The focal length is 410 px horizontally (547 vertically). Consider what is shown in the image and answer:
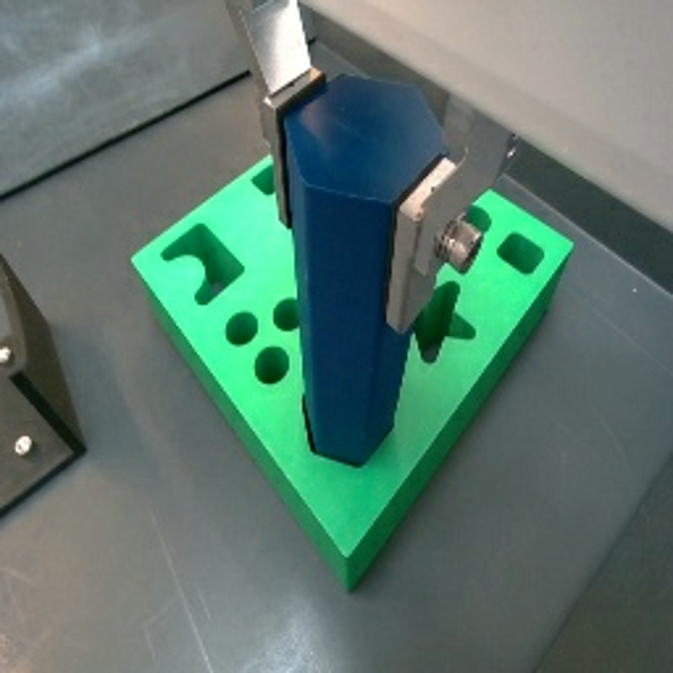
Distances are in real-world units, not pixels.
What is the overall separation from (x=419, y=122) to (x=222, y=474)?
0.685 feet

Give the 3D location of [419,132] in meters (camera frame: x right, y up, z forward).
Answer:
(0.028, 0.048, 0.127)

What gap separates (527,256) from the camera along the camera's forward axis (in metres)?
0.297

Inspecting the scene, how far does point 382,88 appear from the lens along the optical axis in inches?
5.52

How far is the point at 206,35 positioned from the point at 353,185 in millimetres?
492

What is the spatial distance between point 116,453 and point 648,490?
13.60 inches

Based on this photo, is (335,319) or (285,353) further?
(285,353)

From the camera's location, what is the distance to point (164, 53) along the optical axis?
19.26 inches

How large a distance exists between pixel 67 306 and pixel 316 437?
0.894 ft

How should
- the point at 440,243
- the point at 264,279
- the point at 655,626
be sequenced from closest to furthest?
the point at 440,243
the point at 655,626
the point at 264,279

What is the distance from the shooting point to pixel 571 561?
23.4cm

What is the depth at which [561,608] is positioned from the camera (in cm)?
22.3

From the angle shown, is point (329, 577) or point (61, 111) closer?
point (329, 577)

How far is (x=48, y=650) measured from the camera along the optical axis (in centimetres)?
22.5

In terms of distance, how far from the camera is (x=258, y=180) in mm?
350

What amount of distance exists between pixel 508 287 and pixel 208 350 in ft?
0.646

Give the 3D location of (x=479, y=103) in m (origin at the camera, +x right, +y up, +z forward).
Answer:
(0.030, 0.034, 0.080)

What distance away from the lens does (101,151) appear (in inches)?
18.43

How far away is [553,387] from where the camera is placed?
0.289m

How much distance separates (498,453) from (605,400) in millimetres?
86

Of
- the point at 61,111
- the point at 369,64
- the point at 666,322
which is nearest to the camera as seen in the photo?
the point at 666,322

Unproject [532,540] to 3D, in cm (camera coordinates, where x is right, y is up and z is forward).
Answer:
(12.0, -9.1, 24.1)

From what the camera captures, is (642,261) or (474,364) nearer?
(474,364)
